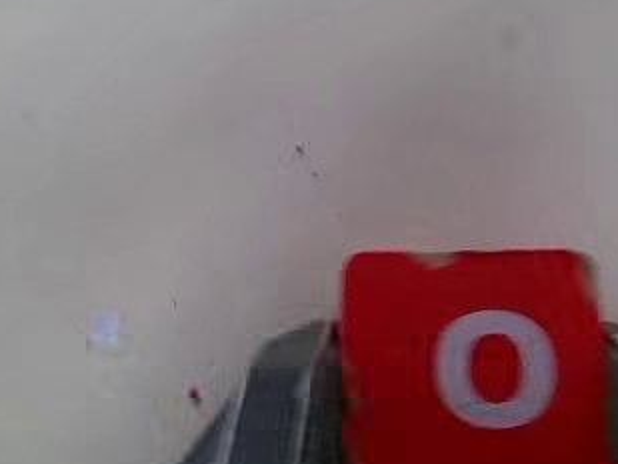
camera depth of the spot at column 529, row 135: 11 cm.
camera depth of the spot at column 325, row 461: 8 cm.
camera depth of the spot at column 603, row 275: 10 cm.
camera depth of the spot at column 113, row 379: 10 cm.
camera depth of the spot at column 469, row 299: 10 cm.
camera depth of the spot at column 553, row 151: 11 cm.
